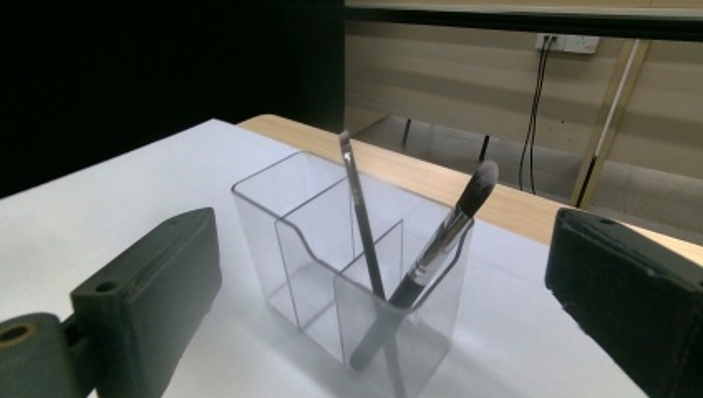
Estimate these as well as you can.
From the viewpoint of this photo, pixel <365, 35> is 157 centimeters away.
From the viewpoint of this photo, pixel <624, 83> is 111 centimeters away.
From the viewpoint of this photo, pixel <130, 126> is 102 centimeters away.
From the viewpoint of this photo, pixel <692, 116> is 105 centimeters away.
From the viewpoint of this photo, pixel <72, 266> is 31 centimeters away.
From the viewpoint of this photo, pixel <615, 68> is 111 centimeters away.
